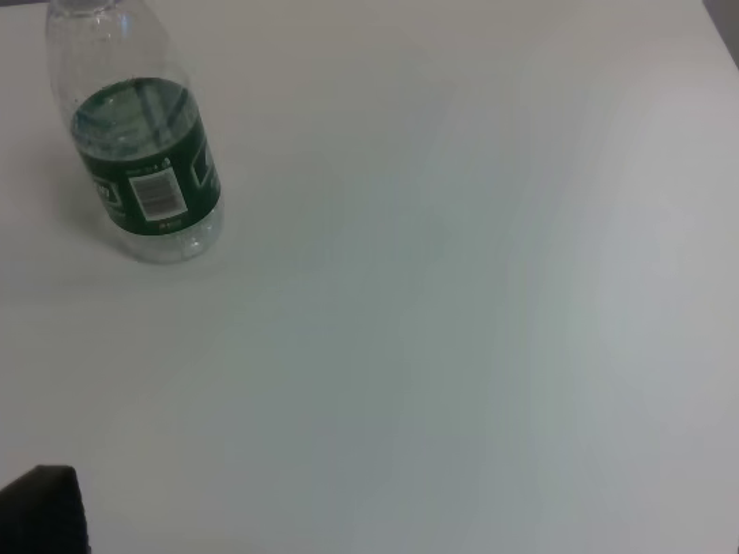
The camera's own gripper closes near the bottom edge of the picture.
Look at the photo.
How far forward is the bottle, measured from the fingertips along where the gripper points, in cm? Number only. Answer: 27.1
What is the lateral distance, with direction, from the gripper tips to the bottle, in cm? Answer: left by 12.2
